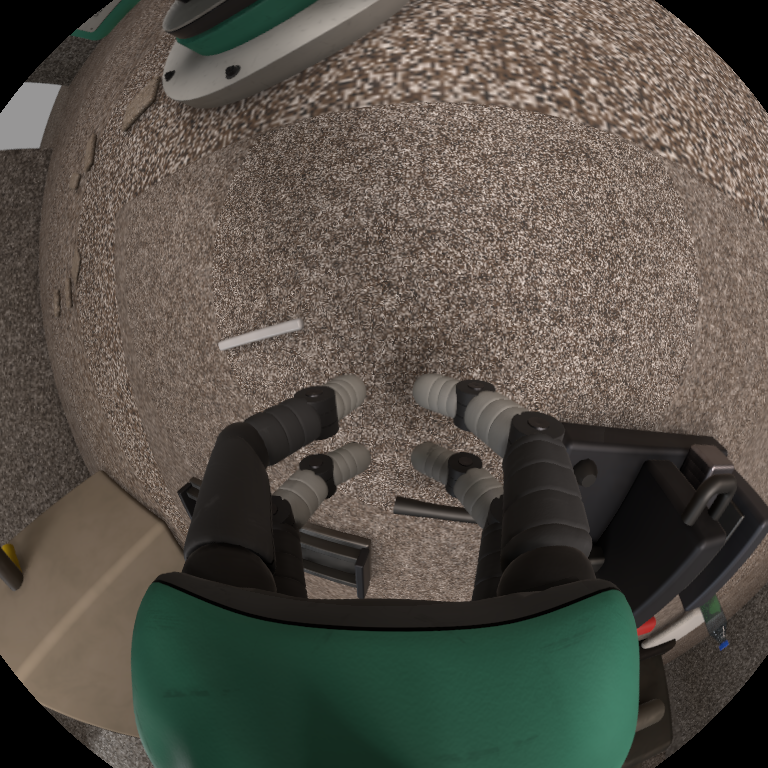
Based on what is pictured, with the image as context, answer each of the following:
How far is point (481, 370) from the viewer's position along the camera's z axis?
270 mm

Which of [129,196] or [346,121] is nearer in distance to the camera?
[346,121]

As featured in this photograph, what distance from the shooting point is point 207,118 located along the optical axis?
0.784 feet

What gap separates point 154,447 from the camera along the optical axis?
507mm

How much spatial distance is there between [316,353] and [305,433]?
0.227 m

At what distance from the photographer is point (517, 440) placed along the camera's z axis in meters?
0.073

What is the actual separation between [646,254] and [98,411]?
138.0cm

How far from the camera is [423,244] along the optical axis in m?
0.242

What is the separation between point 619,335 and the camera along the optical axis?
0.217m

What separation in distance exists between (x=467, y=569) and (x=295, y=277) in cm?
49.0

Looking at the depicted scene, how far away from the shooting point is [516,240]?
0.716 feet

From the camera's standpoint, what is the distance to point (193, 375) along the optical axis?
37.8 centimetres

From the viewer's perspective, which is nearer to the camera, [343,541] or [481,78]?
[481,78]

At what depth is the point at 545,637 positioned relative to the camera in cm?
2.0

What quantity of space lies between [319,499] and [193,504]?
1.834 ft

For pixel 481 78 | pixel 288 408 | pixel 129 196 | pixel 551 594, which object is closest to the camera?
pixel 551 594

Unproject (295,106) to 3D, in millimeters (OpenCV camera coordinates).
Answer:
(-111, -349, 220)

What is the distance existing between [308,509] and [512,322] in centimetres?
23.6

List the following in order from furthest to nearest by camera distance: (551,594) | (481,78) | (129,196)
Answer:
(129,196) > (481,78) > (551,594)

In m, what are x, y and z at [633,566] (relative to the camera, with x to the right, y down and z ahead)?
(0.251, 0.183, 0.161)

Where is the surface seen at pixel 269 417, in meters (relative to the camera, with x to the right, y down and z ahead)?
(-0.037, 0.011, 0.087)

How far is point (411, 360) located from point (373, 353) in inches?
1.58
